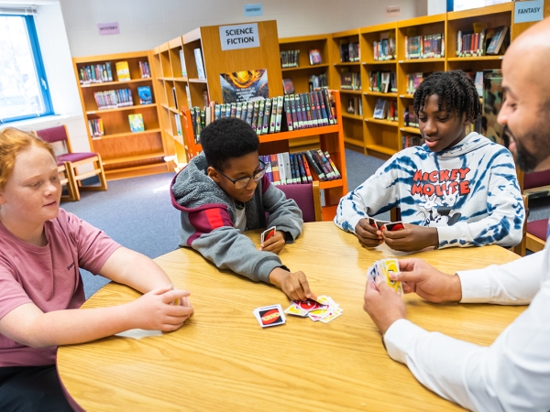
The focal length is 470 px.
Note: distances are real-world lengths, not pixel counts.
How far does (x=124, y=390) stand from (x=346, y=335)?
0.55 meters

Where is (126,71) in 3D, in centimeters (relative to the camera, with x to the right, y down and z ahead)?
(-237, -215, 772)

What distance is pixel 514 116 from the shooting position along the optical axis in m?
0.87

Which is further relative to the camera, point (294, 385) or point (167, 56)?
point (167, 56)

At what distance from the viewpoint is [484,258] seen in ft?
5.22

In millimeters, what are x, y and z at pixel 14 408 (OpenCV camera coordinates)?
(-710, 555, 1332)

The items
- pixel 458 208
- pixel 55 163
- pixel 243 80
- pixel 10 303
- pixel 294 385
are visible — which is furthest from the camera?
pixel 243 80

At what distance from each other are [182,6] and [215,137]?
6.98 meters

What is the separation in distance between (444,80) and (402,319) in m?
1.28

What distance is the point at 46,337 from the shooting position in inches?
49.9

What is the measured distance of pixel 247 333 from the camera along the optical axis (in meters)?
1.29

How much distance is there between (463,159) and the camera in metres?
1.99

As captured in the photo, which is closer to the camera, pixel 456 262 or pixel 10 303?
pixel 10 303

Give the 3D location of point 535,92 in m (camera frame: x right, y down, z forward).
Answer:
(0.46, -0.20, 0.81)

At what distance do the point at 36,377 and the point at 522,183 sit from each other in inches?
151

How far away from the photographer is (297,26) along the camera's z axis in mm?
8826

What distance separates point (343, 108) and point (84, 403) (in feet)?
27.8

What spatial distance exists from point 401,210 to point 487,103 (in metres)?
2.93

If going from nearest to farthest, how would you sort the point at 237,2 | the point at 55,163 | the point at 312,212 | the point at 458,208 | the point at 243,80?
the point at 55,163
the point at 458,208
the point at 312,212
the point at 243,80
the point at 237,2

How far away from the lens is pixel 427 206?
2054 millimetres

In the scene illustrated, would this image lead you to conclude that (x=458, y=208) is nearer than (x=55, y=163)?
No

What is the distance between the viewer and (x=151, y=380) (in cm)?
112

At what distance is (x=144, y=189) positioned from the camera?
698 centimetres
